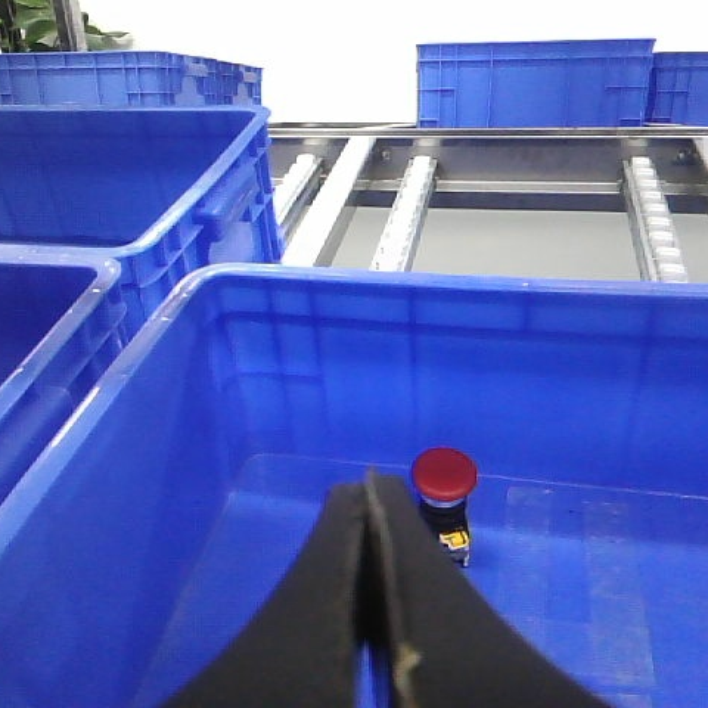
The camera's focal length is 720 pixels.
### Would you mind estimating how wide the red button at <443, 471> is? Tell me briefly.
It measures about 0.037 meters.

### Kindly provide the distance between the blue crate at <640, 421> and the red button at <443, 471>. Tell me briefly.
Approximately 0.134 meters.

